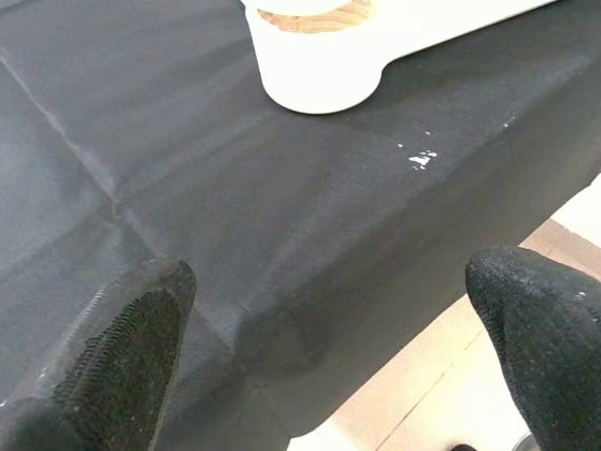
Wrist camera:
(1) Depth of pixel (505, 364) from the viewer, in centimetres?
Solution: 9 centimetres
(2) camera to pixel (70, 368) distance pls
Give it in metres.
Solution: 0.06 metres
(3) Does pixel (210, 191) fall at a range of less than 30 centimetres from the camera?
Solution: yes
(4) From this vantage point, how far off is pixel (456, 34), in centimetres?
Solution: 24 centimetres
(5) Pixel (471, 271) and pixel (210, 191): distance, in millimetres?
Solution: 139 millimetres
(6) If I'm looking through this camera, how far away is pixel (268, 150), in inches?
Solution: 9 inches
